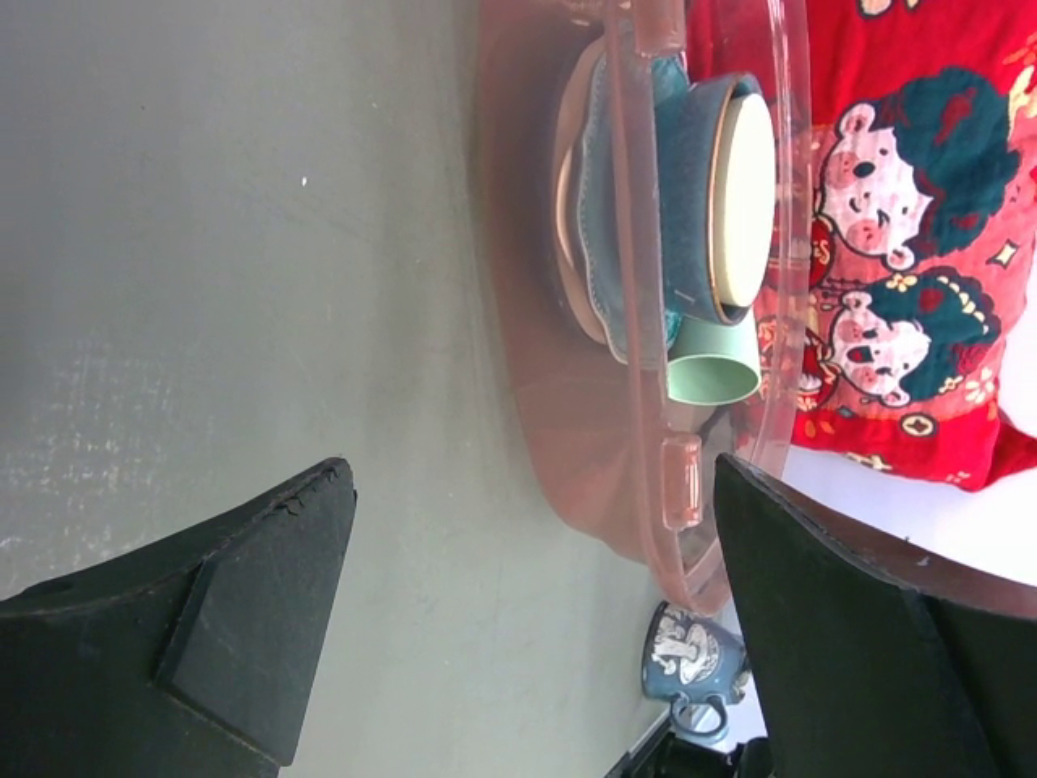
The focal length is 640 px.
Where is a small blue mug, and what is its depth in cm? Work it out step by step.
Location: (692, 663)
Edges: (643, 658), (743, 697)
Span in the image = √((743 − 643)² + (697 − 658)²) = 107 px
True span ≈ 9.5 cm
Depth = focal length × true span / span in the image = 640 × 9.5 / 107 = 56.8 cm
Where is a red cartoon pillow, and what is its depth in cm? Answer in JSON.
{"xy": [924, 96], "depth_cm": 49.9}
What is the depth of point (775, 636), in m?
0.110
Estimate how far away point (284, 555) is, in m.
0.109
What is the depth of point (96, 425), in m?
0.174
